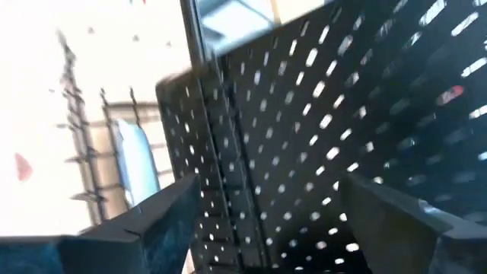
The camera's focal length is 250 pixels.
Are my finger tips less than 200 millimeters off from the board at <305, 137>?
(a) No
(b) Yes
b
